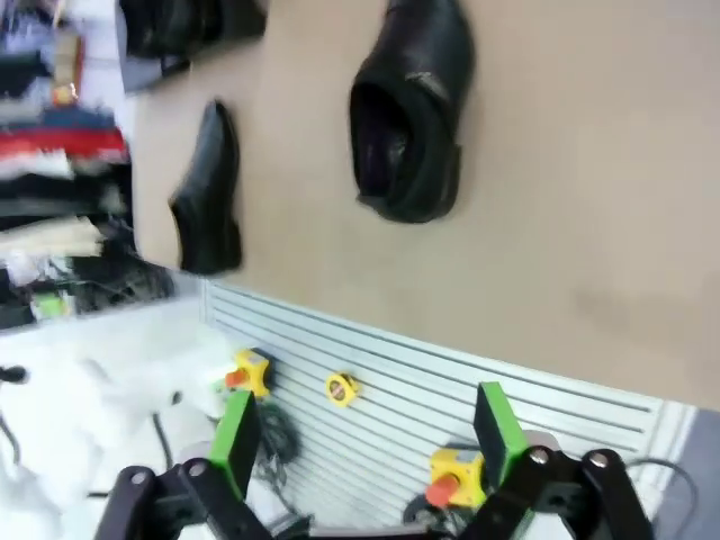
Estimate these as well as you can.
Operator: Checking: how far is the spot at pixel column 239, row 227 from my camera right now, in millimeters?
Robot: 615 mm.
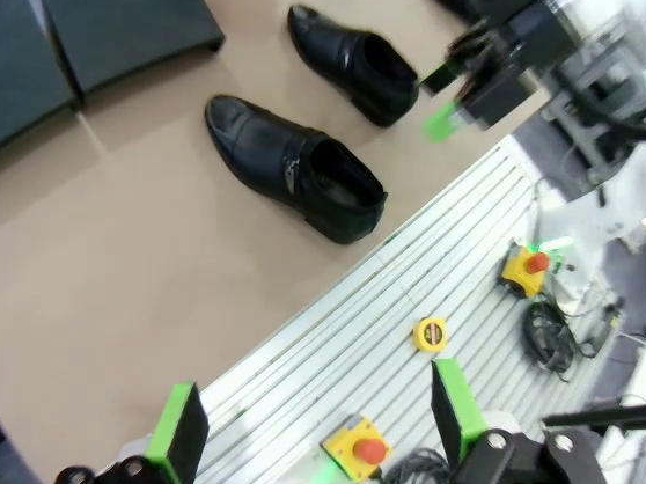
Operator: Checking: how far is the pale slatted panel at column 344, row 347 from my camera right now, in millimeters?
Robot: 664 mm.
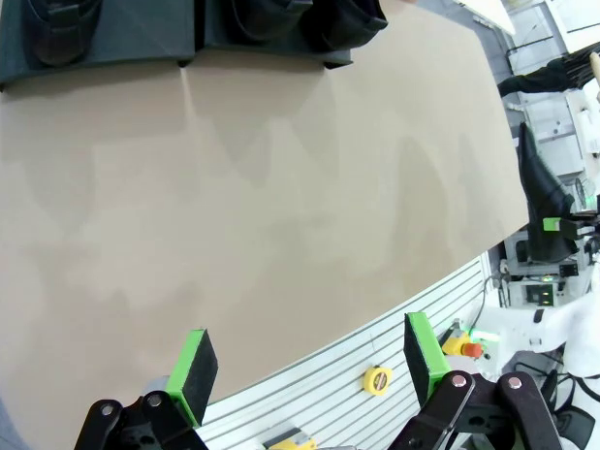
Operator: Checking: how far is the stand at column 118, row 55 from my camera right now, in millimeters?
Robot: 285 mm.
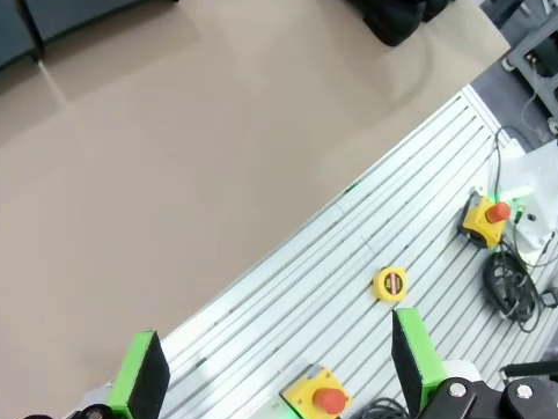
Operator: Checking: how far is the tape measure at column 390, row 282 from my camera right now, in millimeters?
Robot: 709 mm.
